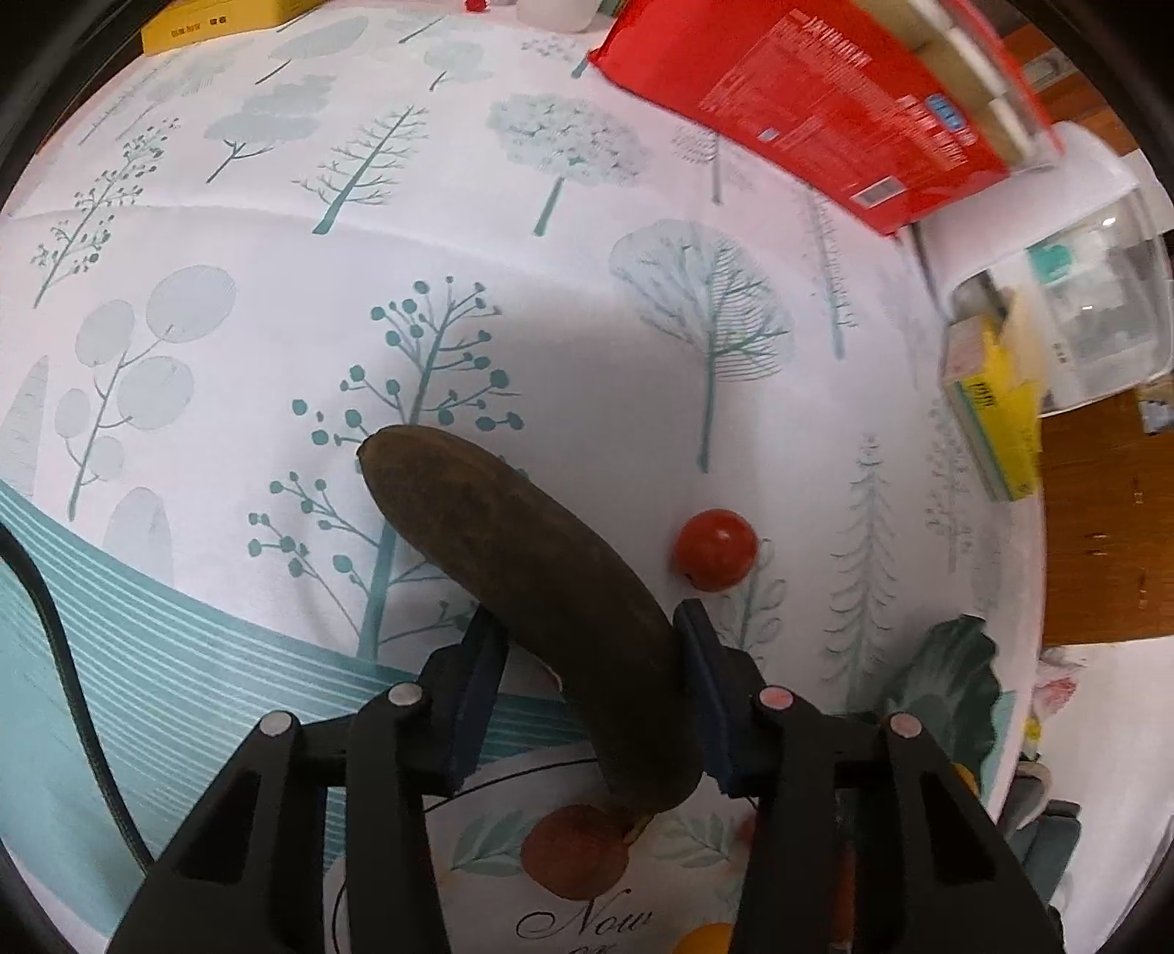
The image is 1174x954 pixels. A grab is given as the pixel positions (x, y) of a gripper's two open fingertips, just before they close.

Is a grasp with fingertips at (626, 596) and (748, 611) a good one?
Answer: No

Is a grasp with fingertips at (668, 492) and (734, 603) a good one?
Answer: Yes

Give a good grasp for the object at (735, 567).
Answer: [[694, 482], [705, 625]]

